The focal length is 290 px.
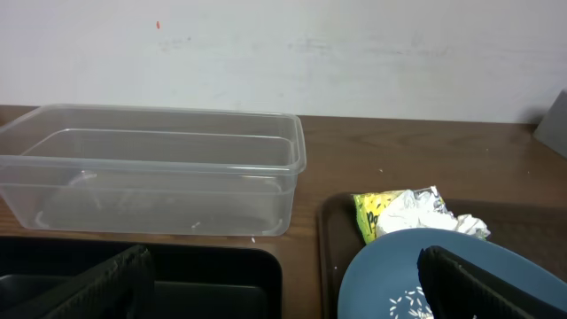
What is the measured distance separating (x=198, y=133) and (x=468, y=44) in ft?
1.788

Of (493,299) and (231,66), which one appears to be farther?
(231,66)

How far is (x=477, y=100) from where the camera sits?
0.623m

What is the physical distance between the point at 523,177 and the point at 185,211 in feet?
1.679

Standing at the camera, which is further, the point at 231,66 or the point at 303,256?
the point at 231,66

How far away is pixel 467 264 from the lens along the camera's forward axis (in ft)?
0.258

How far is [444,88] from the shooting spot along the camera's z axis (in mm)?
606

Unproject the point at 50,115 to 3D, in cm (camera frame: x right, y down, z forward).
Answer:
(-28.6, -5.4, 34.6)

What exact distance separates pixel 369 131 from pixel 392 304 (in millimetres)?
379

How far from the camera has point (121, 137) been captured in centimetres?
38.0

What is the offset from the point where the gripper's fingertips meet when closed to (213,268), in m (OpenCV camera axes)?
(-0.064, 0.063, 0.163)

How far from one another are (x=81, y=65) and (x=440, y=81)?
0.721 m

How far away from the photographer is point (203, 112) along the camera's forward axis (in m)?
0.364

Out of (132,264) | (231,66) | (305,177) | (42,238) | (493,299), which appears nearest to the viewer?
(493,299)

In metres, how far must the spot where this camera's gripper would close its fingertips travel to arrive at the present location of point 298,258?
0.217

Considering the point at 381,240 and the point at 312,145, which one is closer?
the point at 381,240

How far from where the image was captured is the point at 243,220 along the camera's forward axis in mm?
308

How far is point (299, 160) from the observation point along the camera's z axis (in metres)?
0.280

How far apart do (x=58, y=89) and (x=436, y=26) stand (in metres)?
0.752

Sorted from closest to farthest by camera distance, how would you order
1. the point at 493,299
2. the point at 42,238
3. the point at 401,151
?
1. the point at 493,299
2. the point at 42,238
3. the point at 401,151

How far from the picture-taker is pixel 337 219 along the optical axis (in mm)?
350

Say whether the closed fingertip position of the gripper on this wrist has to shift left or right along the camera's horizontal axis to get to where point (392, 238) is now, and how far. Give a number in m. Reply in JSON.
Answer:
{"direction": "right", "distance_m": 0.099}

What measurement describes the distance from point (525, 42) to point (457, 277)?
704mm

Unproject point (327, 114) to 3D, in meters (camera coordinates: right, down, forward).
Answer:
(0.090, -0.099, 0.625)

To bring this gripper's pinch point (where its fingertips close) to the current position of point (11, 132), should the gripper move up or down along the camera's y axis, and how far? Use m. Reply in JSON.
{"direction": "up", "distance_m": 0.063}

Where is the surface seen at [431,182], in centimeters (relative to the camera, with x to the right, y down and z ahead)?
(22.2, 3.3, 43.4)

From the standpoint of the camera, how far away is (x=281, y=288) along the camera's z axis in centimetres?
23.5
